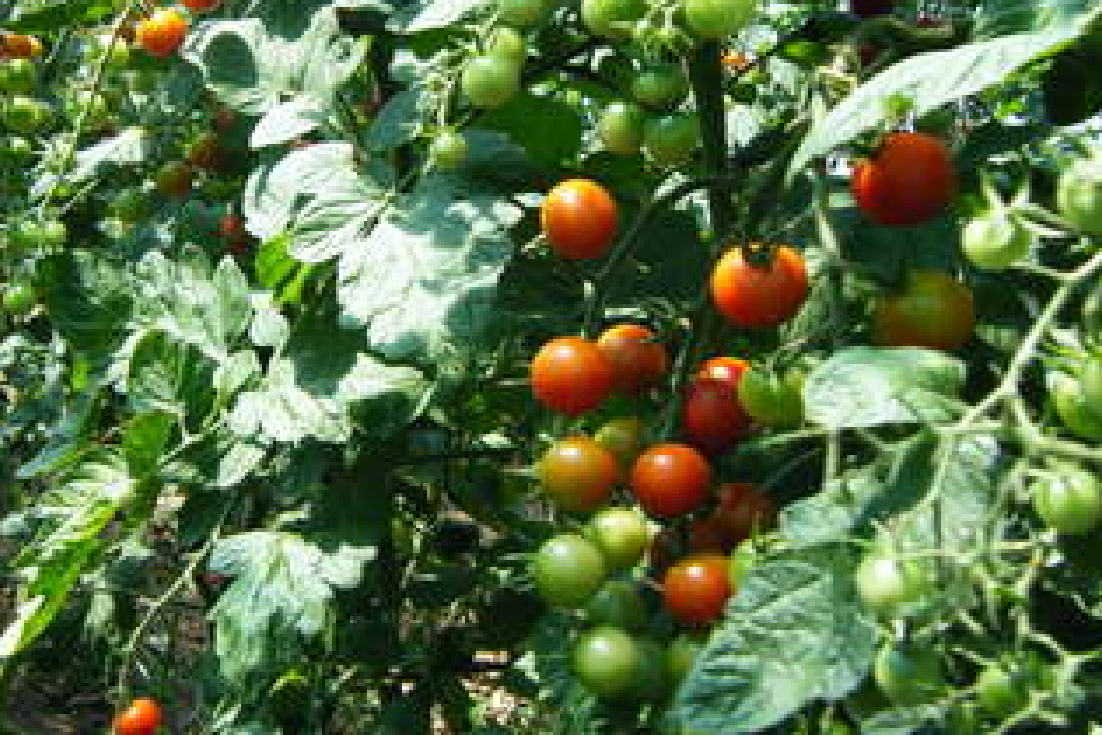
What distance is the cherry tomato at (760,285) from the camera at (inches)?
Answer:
24.1 inches or so.
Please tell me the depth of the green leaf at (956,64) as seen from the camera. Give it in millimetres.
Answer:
Roughly 559 millimetres.
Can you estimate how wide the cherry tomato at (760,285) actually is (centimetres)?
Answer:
I'd put it at 2.7 centimetres.
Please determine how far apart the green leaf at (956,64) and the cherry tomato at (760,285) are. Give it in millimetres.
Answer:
Best guess: 88 millimetres.
